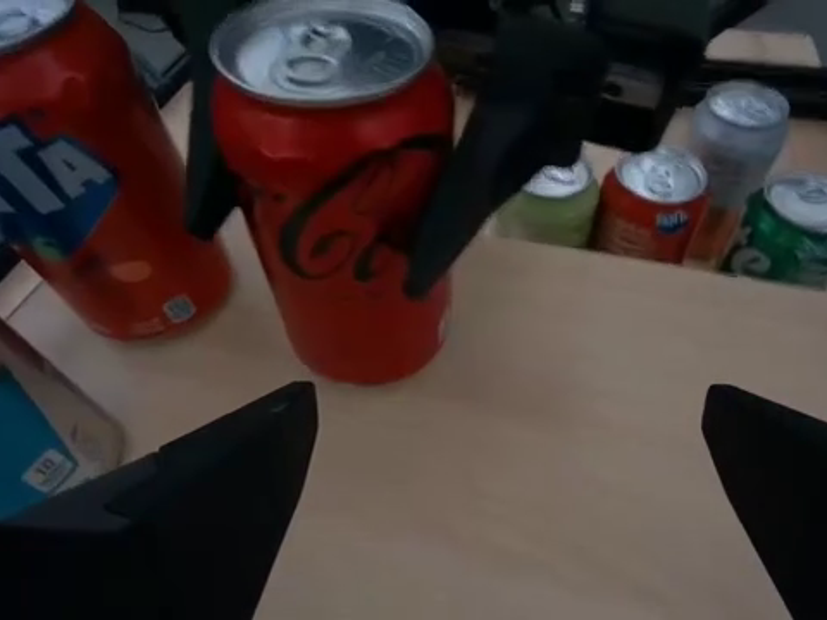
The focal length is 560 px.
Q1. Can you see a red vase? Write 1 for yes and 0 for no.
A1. 0

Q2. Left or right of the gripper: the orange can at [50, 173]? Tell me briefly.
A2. To grasp the orange can at [50, 173], the jaws have to slide left.

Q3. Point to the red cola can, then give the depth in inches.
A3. [333, 226], 5.8 inches

